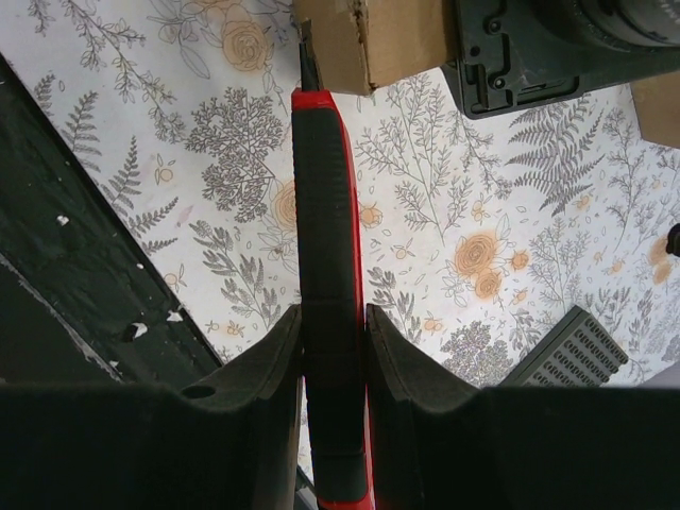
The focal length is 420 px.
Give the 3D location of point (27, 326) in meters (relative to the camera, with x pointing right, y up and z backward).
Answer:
(-0.203, -0.043, -0.267)

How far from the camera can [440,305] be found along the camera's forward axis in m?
0.390

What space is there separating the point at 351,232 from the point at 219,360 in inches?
9.87

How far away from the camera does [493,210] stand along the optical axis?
361mm

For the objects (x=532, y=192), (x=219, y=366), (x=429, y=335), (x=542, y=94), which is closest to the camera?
(x=542, y=94)

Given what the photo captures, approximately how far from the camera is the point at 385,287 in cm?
35.7

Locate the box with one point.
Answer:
[383,37]

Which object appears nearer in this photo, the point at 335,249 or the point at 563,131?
the point at 335,249

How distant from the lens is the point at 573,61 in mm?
155

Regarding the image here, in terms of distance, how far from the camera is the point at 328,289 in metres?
0.121

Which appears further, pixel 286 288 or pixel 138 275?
pixel 286 288

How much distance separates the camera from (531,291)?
42.6cm

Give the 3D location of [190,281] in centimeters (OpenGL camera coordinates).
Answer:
(-10.5, -1.5, -29.3)

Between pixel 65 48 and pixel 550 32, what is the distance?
22.9 centimetres

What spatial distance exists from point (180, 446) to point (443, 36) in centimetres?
18.6

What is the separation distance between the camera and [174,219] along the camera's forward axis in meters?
0.271

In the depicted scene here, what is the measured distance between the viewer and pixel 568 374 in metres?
0.481

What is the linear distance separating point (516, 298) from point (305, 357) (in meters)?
0.356
